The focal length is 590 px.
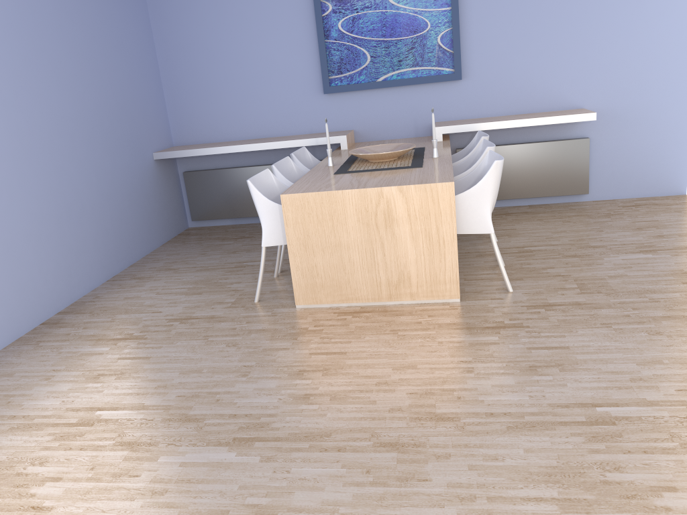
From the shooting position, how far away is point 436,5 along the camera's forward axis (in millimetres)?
5116

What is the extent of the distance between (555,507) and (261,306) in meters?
2.31

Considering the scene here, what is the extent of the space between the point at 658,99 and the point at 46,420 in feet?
17.0

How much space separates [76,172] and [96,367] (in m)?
1.82

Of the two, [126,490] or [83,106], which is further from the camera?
[83,106]

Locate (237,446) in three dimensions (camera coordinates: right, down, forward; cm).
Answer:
(-42, 75, 234)

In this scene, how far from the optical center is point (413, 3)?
5.14 m

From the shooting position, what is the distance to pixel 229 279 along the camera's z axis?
4370 millimetres

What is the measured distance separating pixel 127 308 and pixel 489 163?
2.58m

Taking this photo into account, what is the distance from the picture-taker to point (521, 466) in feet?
6.73

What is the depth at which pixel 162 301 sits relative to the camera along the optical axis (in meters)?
4.08

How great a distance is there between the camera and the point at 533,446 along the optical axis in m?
2.15

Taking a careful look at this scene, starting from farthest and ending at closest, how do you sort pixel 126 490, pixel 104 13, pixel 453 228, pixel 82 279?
1. pixel 104 13
2. pixel 82 279
3. pixel 453 228
4. pixel 126 490

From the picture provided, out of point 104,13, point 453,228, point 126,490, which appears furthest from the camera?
point 104,13

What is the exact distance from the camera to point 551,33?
5109mm

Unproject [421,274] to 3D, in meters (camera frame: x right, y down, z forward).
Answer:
(0.46, 0.10, 3.50)

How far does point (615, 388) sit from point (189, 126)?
4.68m

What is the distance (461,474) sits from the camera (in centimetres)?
204

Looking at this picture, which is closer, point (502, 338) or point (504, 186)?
point (502, 338)

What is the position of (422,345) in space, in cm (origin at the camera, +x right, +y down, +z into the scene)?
(40, 44, 302)

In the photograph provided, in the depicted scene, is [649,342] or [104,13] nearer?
[649,342]

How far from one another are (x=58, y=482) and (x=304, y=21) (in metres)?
4.40

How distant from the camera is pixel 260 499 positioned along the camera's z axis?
203cm
